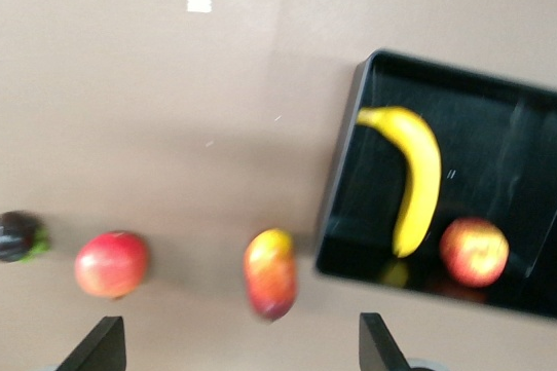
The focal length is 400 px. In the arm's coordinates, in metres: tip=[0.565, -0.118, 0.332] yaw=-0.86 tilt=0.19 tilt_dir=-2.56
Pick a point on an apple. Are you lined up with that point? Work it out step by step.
Apple: at (473, 245)
Going straight down, the gripper lands at: (267, 149)
Gap right in the image ≈ 0.238 m
Gap up in the image ≈ -0.103 m
Image right, in the arm's axes = (cos(yaw), sin(yaw)) = (cos(-0.86), sin(-0.86)) = (0.652, -0.758)
Image up, in the arm's axes = (-sin(yaw), cos(yaw)) = (0.758, 0.652)
Move = gap right · image right + gap up · image up = 0.238 · (0.652, -0.758) + (-0.103) · (0.758, 0.652) = (0.077, -0.248) m
Target = tip + move = (0.565, -0.118) + (0.077, -0.248) = (0.642, -0.366) m
Length of the move = √(0.077² + (-0.248)²) = 0.260 m
Lined up (within 0.02 m)? 0.260 ≥ 0.02, so no
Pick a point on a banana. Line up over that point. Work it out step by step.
Banana: at (400, 124)
Going straight down, the gripper lands at: (267, 149)
Gap right in the image ≈ 0.150 m
Gap up in the image ≈ 0.035 m
Image right, in the arm's axes = (cos(yaw), sin(yaw)) = (cos(-0.86), sin(-0.86)) = (0.652, -0.758)
Image up, in the arm's axes = (-sin(yaw), cos(yaw)) = (0.758, 0.652)
Move = gap right · image right + gap up · image up = 0.150 · (0.652, -0.758) + 0.035 · (0.758, 0.652) = (0.124, -0.091) m
Target = tip + move = (0.565, -0.118) + (0.124, -0.091) = (0.689, -0.209) m
Length of the move = √(0.124² + (-0.091)²) = 0.154 m
Lined up already (within 0.02 m)? 0.154 ≥ 0.02, so no
